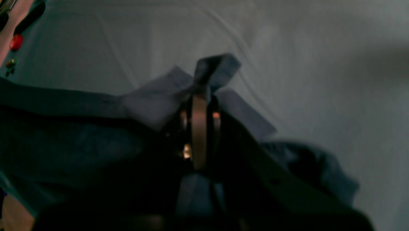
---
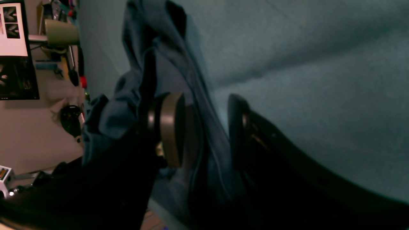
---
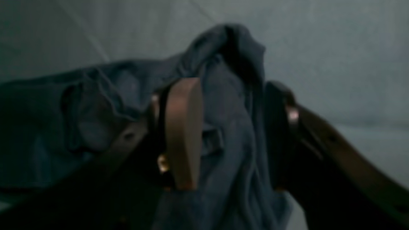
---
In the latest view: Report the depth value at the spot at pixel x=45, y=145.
About 28.5 centimetres.
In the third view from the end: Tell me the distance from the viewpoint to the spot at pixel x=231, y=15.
Looks like 22.4 centimetres.
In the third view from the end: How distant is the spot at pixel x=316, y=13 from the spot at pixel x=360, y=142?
13.9 centimetres or so.
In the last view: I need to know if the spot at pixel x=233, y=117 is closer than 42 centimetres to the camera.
yes
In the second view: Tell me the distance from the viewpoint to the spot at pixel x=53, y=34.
Close to 57.0 centimetres.
